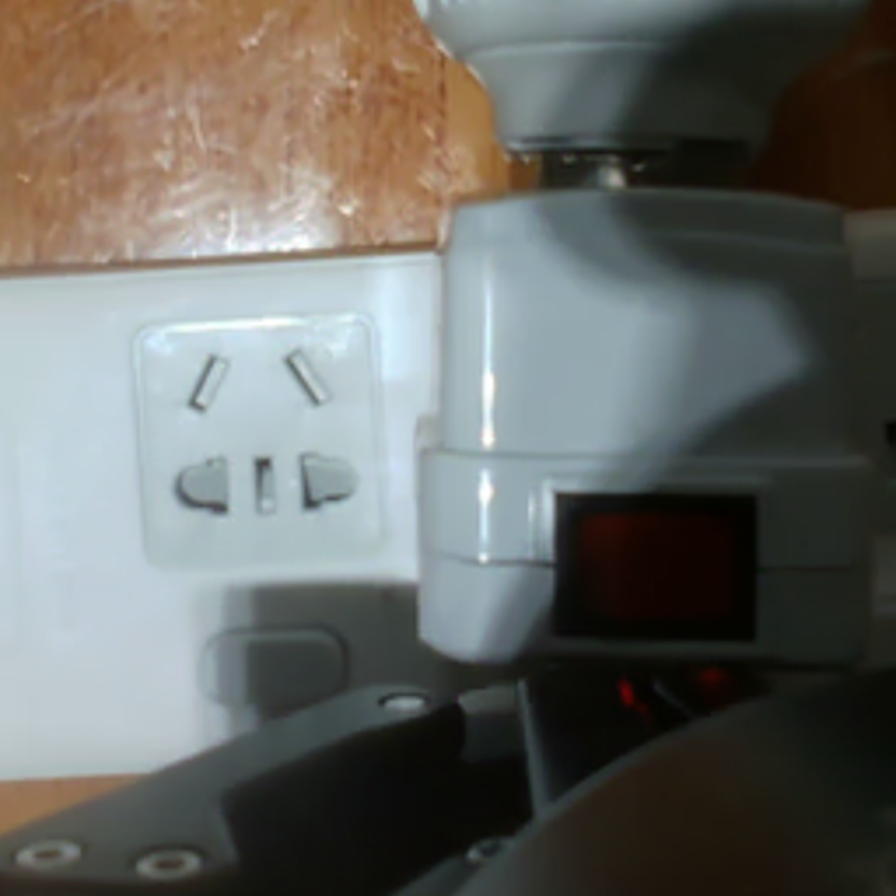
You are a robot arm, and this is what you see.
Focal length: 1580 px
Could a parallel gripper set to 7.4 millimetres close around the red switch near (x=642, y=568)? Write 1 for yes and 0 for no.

0

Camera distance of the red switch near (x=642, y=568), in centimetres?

14.9 centimetres

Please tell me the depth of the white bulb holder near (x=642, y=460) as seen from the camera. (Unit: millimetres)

150 millimetres

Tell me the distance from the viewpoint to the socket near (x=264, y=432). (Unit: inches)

8.6 inches

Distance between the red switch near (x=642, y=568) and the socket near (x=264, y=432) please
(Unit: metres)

0.079 metres

